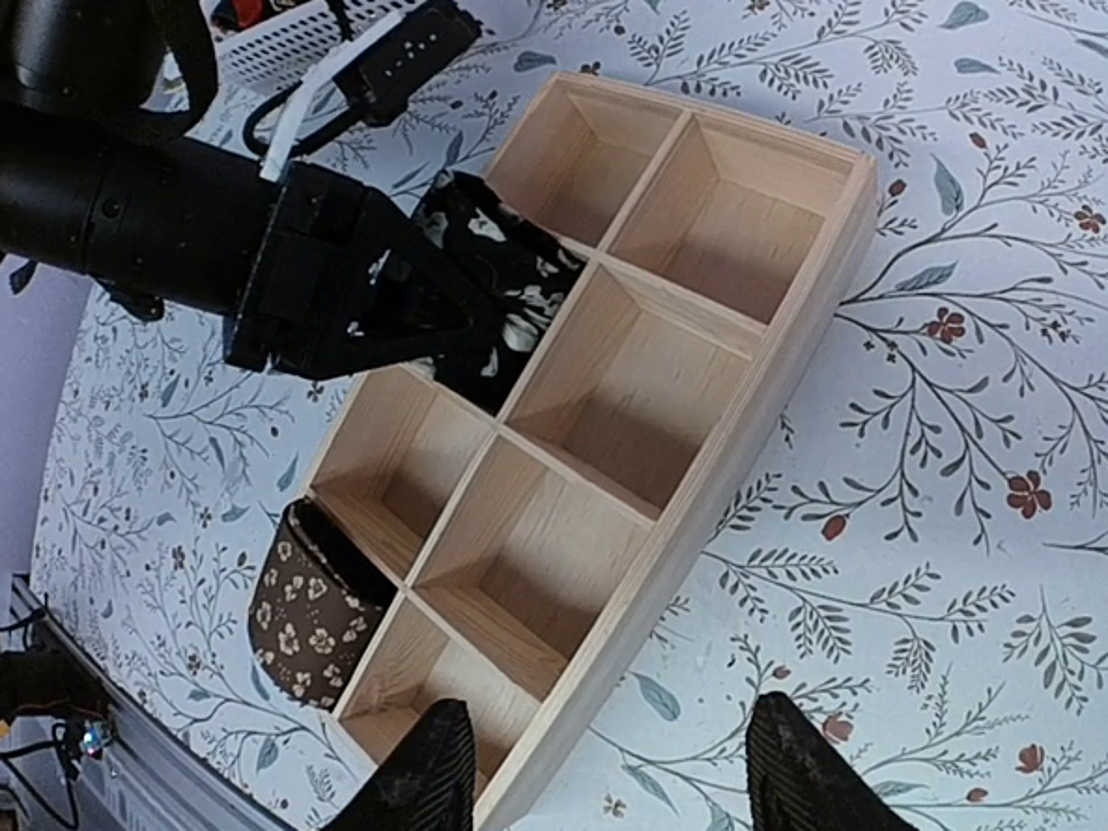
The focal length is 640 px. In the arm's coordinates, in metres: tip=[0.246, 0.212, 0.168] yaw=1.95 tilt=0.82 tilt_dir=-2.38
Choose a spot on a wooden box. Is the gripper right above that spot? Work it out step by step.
Wooden box: at (537, 531)
Going straight down, the gripper lands at: (763, 638)
Offset right in the picture ≈ -0.093 m
Offset up in the picture ≈ 0.049 m
Picture right, in the arm's axes = (cos(yaw), sin(yaw)) = (cos(1.95), sin(1.95)) = (-0.370, 0.929)
Picture up, in the arm's axes = (-sin(yaw), cos(yaw)) = (-0.929, -0.370)
Move = offset right × picture right + offset up × picture up = -0.093 × (-0.370, 0.929) + 0.049 × (-0.929, -0.370) = (-0.011, -0.105) m
Goal = tip + move = (0.246, 0.212) + (-0.011, -0.105) = (0.235, 0.107) m
Length of the move = √((-0.011)² + (-0.105)²) = 0.106 m
Lined up (within 0.02 m)? 0.106 ≥ 0.02, so no
